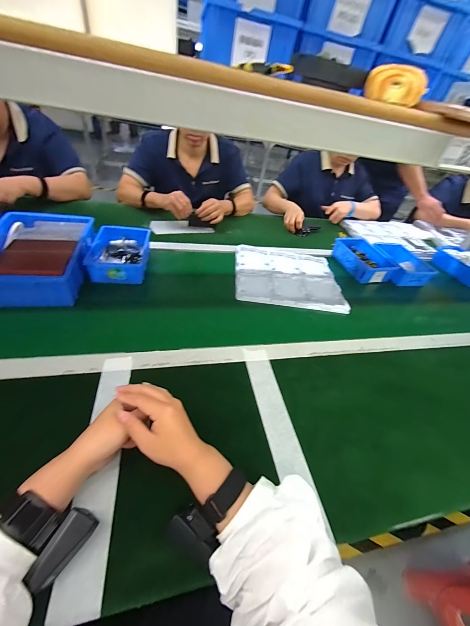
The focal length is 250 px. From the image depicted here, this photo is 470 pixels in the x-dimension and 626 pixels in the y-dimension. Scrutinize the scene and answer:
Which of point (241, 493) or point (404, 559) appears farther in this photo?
point (404, 559)

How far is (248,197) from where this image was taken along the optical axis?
1105 millimetres

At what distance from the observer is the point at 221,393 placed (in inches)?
18.41

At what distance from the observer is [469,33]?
409 millimetres

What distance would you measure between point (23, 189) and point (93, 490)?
0.930 metres

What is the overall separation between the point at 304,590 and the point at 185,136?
122.6cm

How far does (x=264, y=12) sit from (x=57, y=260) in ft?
2.015

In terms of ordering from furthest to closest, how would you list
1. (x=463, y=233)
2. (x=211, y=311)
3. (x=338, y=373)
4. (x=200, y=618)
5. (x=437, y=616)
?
(x=463, y=233)
(x=437, y=616)
(x=211, y=311)
(x=338, y=373)
(x=200, y=618)

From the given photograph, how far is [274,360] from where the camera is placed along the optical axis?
543mm

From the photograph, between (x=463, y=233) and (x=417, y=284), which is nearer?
(x=417, y=284)

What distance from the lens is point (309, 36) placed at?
367mm

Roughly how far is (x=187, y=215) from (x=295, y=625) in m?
0.963

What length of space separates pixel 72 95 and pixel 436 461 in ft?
3.481

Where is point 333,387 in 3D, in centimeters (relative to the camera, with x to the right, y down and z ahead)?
(19.8, 15.1, 51.0)

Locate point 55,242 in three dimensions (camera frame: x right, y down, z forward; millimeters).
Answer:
(-432, -171, 611)

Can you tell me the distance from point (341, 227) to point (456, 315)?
730 mm

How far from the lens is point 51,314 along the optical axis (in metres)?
0.585

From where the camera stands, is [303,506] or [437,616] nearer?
[303,506]

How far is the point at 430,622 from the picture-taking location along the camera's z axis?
749mm

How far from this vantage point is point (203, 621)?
1.158 feet

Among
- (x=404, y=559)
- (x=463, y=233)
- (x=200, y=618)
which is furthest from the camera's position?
(x=463, y=233)

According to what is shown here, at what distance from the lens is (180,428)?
32.2 cm

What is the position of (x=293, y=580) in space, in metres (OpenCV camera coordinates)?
(0.059, 0.269, 0.255)
